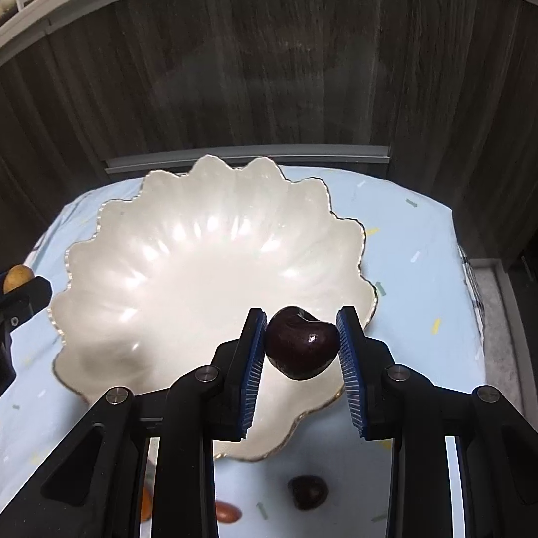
(1) Any idea how wide the dark cherry @ (300,345) is? Give it in inches.
Solution: 1.1 inches, roughly.
(2) Would you say the white scalloped bowl @ (166,280) or the dark cherry @ (300,345) is farther from the camera?
Solution: The white scalloped bowl is the more distant one.
